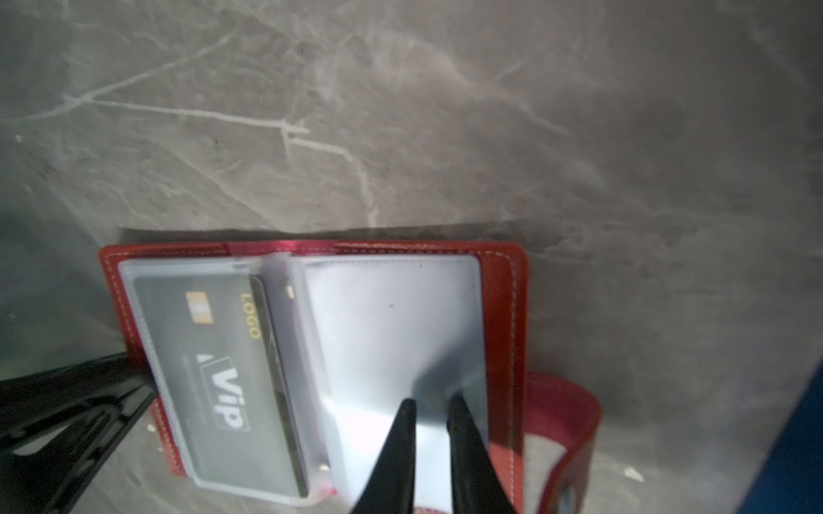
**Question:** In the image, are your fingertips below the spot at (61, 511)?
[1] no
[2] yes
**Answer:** 1

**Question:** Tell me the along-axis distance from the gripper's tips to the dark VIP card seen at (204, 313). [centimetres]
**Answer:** 1.5 cm

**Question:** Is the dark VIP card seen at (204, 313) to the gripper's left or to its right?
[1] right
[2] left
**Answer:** 2

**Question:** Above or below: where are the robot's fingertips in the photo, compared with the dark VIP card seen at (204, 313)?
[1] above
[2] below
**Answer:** 2

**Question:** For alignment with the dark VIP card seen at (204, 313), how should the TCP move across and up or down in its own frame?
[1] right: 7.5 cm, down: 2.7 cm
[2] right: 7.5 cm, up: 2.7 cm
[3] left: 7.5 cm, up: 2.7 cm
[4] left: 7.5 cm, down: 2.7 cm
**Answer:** 3

